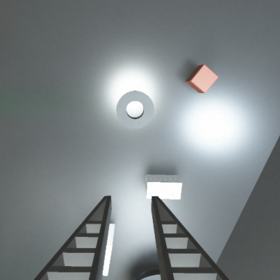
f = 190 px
Between the spot at pixel x=98, y=15 and the spot at pixel x=57, y=131, the nearer to the camera turns out to be the spot at pixel x=98, y=15.
The photo places the block at x=163, y=186 at a depth of 15 inches.
Along the camera's viewing axis, the spot at pixel x=43, y=94 is 14 inches out.
Taking depth into account, the block at x=163, y=186 and the spot at pixel x=49, y=195 are 10 inches apart.
